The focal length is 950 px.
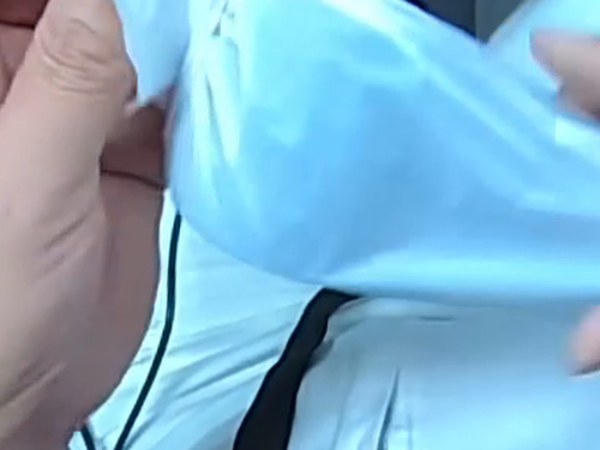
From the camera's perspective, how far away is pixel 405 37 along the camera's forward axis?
0.199 metres

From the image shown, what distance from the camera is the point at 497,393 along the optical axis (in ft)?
1.246

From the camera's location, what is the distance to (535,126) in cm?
21.4

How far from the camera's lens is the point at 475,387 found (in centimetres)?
38.2

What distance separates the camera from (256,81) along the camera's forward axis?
0.675 ft

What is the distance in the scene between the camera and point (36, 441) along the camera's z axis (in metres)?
0.239

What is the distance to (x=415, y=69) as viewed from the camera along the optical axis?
0.199 m

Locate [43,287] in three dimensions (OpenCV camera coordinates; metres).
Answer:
(-0.050, 0.012, 0.209)

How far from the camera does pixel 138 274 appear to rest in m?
0.253

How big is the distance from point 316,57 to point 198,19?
0.031m

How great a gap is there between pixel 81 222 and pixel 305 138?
5.0 centimetres

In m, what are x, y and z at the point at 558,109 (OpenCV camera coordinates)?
(0.061, -0.027, 0.215)

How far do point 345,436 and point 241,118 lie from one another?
19.3cm

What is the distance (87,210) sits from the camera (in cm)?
21.5

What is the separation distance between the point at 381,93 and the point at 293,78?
1.9 centimetres

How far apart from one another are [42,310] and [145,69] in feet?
0.174

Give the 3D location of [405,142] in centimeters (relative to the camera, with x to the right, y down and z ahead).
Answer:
(2.3, -1.8, 20.6)
